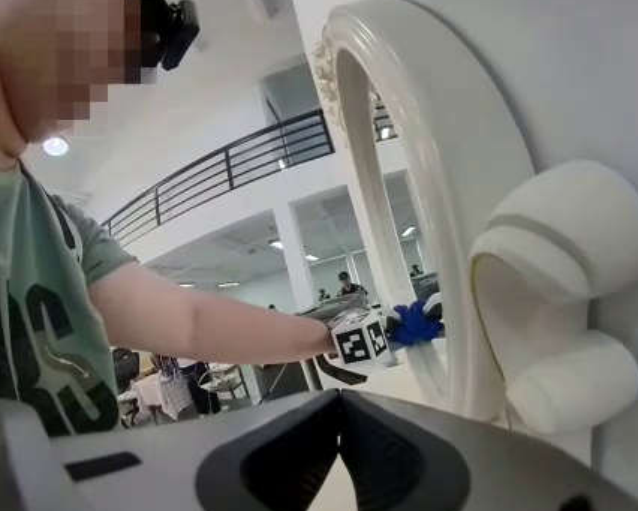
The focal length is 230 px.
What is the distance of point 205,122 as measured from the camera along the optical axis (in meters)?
3.351

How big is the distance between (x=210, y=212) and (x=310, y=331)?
3.352 metres

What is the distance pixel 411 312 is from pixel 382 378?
0.415 m

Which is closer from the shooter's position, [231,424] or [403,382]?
[231,424]

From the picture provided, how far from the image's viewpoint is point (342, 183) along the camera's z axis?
110.14 inches

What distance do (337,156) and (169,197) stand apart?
9.312 feet

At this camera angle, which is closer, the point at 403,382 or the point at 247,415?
the point at 247,415

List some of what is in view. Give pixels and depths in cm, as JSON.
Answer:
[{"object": "cloth", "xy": [417, 322], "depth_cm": 43.8}]

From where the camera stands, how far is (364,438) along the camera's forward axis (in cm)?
7.2

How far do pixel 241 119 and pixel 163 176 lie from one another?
1660 millimetres

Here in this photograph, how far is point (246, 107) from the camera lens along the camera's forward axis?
3.262 m

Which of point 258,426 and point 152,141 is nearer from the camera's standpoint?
point 258,426

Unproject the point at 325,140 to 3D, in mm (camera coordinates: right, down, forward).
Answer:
(78, -1613, 3027)

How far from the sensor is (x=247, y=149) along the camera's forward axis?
3.242 m

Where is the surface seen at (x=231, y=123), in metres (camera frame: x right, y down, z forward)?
(-1.403, -2.107, 3.308)

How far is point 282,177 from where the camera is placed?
298.2 cm

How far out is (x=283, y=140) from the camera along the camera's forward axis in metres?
3.152

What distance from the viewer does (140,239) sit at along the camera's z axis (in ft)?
11.732
